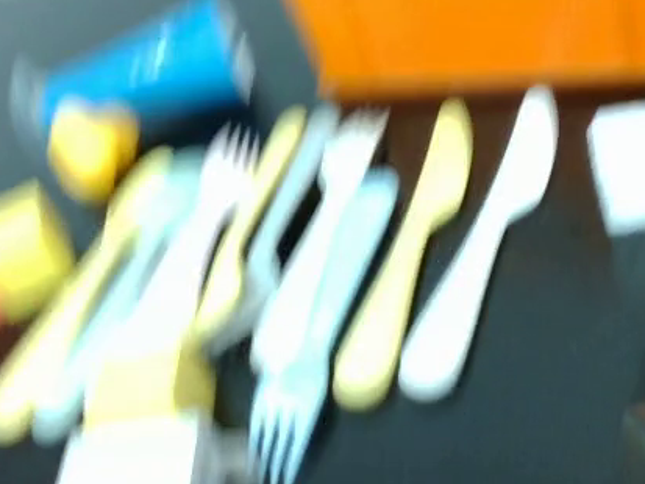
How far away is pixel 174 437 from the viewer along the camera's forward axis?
0.337 m

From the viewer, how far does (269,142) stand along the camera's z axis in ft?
1.613

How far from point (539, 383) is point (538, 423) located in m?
0.017

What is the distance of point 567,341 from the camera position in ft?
1.172

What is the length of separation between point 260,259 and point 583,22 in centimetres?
18.5

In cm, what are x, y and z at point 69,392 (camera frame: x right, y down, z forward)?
(-11.0, 6.6, 41.5)

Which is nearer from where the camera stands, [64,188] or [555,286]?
[555,286]

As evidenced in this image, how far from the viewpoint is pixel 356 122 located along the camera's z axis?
48.8cm

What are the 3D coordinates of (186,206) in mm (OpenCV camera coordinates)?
(-69, -18, 479)

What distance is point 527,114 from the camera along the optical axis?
0.449 m

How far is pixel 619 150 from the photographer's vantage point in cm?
41.1

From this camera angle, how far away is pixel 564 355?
1.159ft

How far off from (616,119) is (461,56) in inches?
3.55

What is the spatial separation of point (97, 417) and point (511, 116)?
238mm

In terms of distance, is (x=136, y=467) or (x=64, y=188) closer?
(x=136, y=467)

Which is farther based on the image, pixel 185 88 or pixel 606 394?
pixel 185 88

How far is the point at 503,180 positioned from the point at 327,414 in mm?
136

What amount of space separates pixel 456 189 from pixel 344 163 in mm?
61

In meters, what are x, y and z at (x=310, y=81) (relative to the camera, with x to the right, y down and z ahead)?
(-0.007, -0.091, 0.536)

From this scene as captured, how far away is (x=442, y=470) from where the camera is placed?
0.336 m

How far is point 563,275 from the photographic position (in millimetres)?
378
